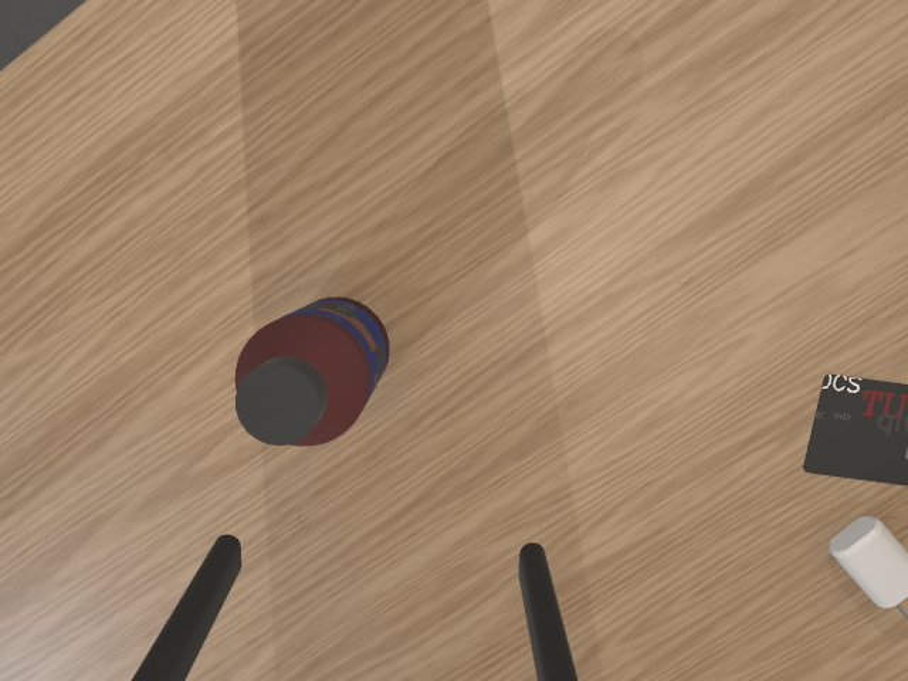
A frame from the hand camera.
**Question:** Is the fingertip distance to the bottle shorter than 9 centimeters?
**Answer:** no

**Question:** What forward advance puts the fingertips level with the card (cm)? Number only.
**Answer:** 20.0

**Question:** To get my fingers lined up with the charger, which way and how far do I move sideways (cm)? Number only. Use signs: + is right.
**Answer:** 23.3

**Question:** Please report the left/right offset of the card from the gripper. Report lengths in cm. Number only. Count right as positive.
**Answer:** 23.1

**Question:** To line the tool tip up with the charger, do you move up or down in the image?
**Answer:** down

**Question:** Relative to my gripper, is pixel 897,111 on the left or the right?
**Answer:** right

